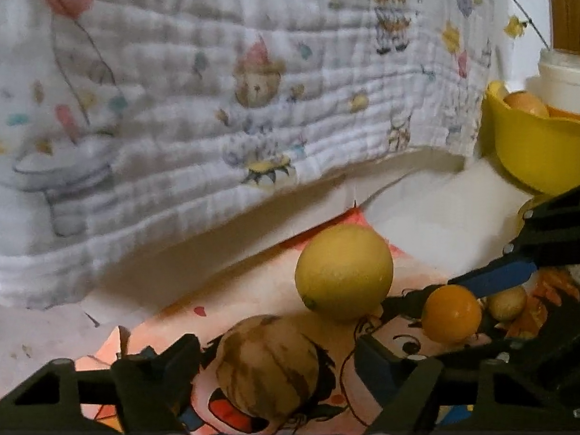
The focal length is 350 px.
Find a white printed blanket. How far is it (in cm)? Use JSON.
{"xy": [188, 83], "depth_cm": 12.5}
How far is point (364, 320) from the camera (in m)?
0.21
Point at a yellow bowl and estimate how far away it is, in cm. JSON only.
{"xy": [553, 149], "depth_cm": 25.3}
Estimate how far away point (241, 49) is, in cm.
14.0
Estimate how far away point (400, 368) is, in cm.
10.6
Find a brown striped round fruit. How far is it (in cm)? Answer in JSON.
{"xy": [267, 366], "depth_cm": 14.3}
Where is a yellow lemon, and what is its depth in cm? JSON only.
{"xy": [344, 271], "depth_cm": 18.7}
